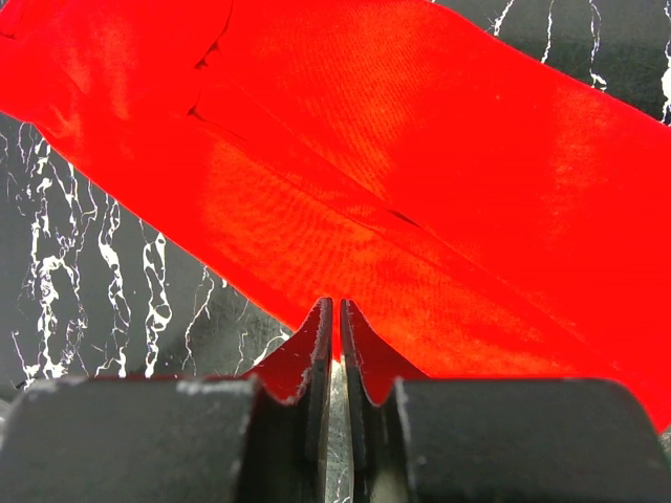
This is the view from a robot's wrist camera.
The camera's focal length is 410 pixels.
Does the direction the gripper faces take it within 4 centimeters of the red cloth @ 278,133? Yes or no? no
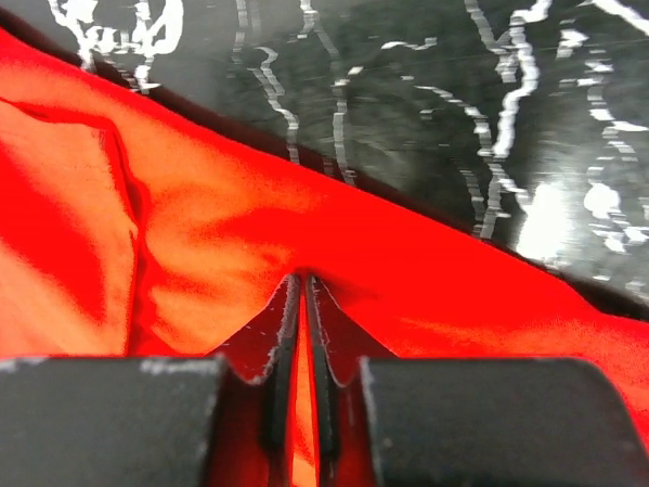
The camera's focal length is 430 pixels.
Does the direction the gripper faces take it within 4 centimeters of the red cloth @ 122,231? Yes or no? no
